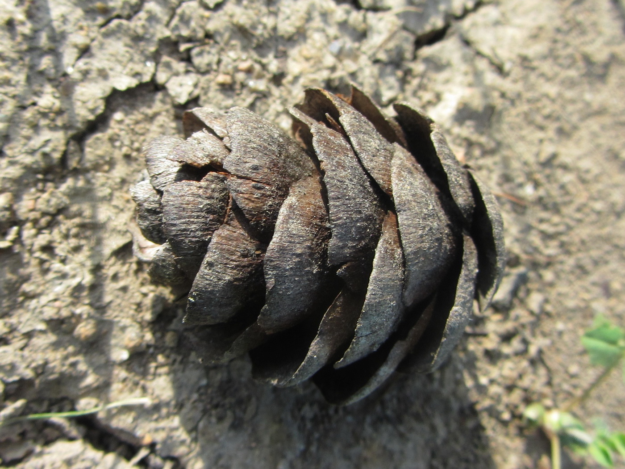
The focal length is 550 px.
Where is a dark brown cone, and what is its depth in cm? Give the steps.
Position in the image: (321, 240)
Edge pixels: (134, 198), (498, 278)
Apparent size = sqrt((498 - 134)^2 + (278 - 198)^2) = 373 px
Real size ≈ 2.9 cm
Distance from the camera = focal length * real size / apparent size = 550 * 2.9 / 373 = 4.3 cm
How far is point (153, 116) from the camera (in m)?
0.054
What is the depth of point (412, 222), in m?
0.042
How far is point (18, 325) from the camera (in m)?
0.047
